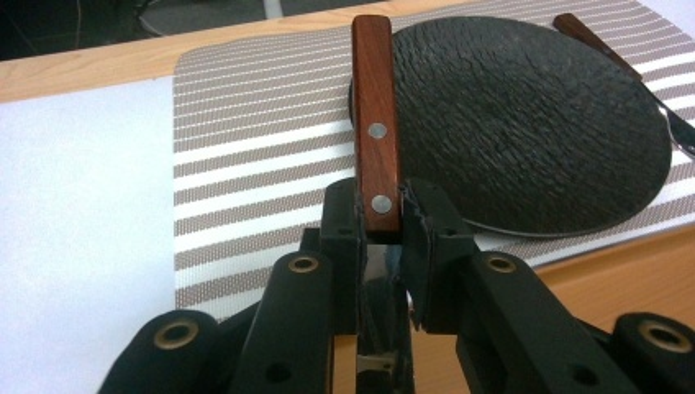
| the plate at pixel (533, 123) distance from viewpoint (millimetres) | 249 |
| lens-to-point (336, 169) distance (millimetres) | 239 |
| real distance point (215, 312) to point (105, 173) (millimetres) | 133 |
| point (338, 232) range from camera (millimetres) | 77 |
| camera-to-point (215, 312) distance (millimetres) | 187 |
| point (105, 173) z-depth (millimetres) | 239 |
| depth to point (177, 189) (millimetres) | 231 |
